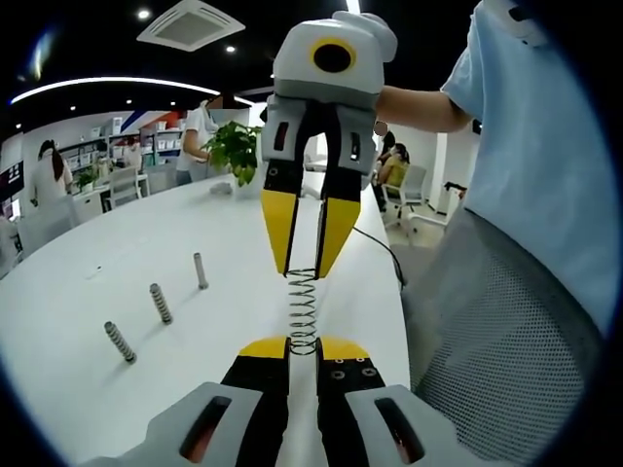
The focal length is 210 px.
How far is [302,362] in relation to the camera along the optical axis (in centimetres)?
18.9

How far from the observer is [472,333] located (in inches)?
6.01

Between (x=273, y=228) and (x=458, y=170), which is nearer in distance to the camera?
(x=273, y=228)

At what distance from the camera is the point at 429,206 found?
4239mm

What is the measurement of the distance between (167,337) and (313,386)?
18.0cm

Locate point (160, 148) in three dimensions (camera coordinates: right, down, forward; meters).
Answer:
(-3.952, -2.531, 4.084)

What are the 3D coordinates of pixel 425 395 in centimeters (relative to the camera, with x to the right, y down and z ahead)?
(13.3, 17.2, 15.2)

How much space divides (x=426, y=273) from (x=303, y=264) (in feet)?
0.703

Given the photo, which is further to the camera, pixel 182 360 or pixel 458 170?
pixel 458 170

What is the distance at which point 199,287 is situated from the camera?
286mm

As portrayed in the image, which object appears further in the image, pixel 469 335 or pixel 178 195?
pixel 178 195

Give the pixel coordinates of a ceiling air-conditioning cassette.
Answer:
(192, 24)

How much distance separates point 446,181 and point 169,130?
706.6 centimetres

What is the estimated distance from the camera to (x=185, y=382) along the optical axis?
0.467 feet

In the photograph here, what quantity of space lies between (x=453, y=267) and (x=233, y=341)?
29.6cm

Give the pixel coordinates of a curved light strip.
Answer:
[117, 80]

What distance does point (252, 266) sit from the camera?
356 millimetres

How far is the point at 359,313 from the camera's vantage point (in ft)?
0.858

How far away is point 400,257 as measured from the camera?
38.85 inches

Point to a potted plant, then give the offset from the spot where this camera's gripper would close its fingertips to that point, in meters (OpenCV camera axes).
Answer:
(234, 148), offset (-0.281, -0.418, 0.580)
